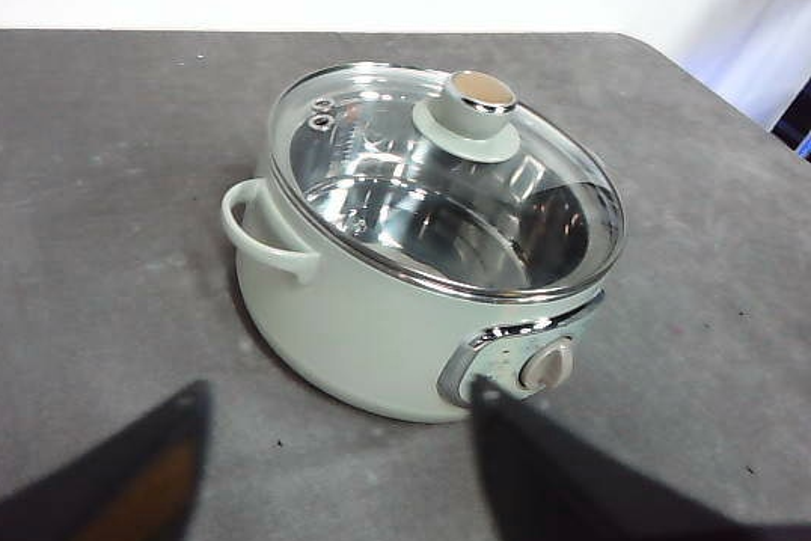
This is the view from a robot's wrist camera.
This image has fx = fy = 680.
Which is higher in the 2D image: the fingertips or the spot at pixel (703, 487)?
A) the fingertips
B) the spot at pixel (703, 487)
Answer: A
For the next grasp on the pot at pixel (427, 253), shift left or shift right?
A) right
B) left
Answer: A
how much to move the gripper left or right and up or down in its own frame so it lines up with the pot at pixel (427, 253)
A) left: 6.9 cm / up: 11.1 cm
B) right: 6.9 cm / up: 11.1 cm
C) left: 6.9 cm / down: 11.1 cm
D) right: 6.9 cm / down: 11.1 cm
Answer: D
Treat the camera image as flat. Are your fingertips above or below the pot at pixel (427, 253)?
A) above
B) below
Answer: B
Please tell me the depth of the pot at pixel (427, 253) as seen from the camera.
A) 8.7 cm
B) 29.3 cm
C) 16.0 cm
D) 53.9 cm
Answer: D
